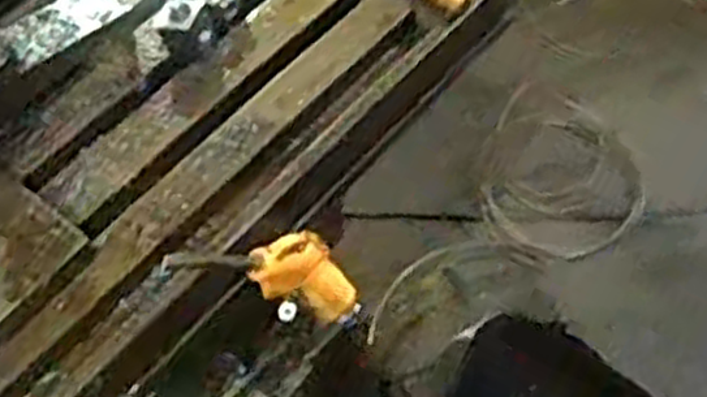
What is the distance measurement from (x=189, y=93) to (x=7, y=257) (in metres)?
0.147

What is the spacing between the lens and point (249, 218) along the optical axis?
22.00 inches

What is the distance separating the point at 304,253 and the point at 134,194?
0.103m

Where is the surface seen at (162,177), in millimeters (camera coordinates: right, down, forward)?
(-110, -12, 552)

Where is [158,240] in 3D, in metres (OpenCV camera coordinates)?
(-0.109, 0.023, 0.536)

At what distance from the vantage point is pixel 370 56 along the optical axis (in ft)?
1.965

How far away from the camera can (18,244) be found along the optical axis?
1.690 feet

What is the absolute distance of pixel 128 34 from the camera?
23.45 inches

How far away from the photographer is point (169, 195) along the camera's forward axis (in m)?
0.547

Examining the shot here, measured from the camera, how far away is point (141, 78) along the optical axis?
600 millimetres

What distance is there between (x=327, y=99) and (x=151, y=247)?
0.144m

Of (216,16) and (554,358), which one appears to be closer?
(216,16)

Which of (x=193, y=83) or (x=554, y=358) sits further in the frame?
(x=554, y=358)

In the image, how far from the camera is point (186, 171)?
0.557 metres

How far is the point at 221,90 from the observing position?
590 millimetres

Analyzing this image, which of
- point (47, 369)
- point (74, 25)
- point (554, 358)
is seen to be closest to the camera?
point (47, 369)

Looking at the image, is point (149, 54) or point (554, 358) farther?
point (554, 358)

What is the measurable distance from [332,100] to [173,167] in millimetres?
108

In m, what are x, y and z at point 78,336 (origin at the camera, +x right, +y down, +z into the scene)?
(-0.146, 0.073, 0.516)

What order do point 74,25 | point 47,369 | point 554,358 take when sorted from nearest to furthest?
point 47,369, point 74,25, point 554,358

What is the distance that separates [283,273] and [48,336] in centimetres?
12.8

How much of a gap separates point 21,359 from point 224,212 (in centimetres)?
13.4

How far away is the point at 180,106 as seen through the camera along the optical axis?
58.1cm
